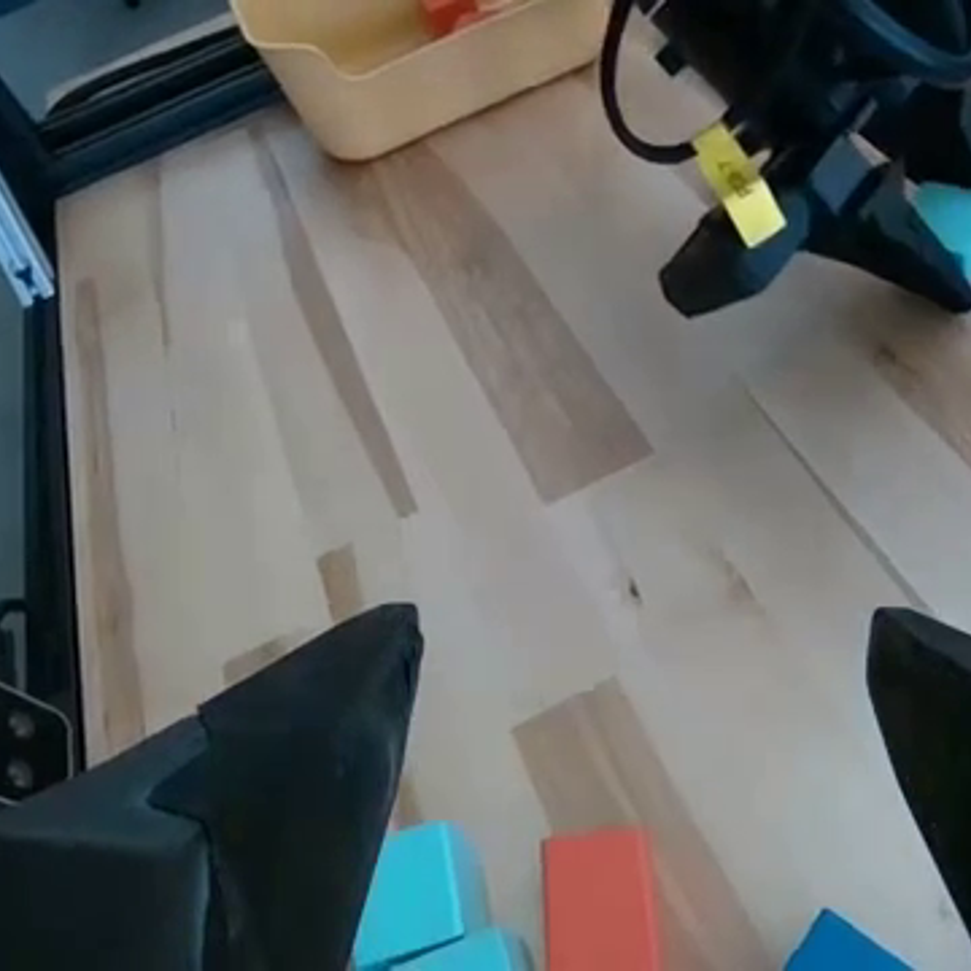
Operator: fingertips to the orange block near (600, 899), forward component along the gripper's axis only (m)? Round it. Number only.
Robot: 0.08
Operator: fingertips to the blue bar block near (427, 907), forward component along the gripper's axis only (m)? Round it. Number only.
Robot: 0.07
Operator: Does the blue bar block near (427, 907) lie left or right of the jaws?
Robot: left
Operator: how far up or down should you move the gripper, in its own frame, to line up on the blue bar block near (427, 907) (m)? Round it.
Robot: 0.12 down
